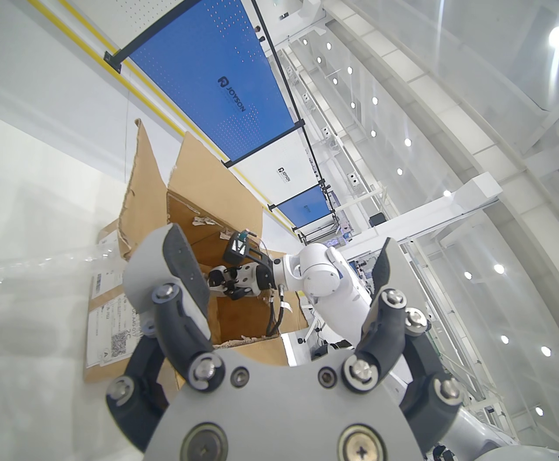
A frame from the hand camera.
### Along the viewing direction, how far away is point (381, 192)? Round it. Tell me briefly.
In this image, the depth of point (381, 192) is roughly 305 in.

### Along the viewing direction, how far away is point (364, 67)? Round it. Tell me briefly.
In this image, the depth of point (364, 67) is roughly 298 in.

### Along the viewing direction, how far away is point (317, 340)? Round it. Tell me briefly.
In this image, the depth of point (317, 340) is roughly 122 in.

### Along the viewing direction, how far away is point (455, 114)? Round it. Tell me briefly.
In this image, the depth of point (455, 114) is roughly 232 in.

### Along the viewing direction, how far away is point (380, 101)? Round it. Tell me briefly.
In this image, the depth of point (380, 101) is roughly 299 in.

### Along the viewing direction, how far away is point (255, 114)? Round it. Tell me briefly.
In this image, the depth of point (255, 114) is roughly 88 in.

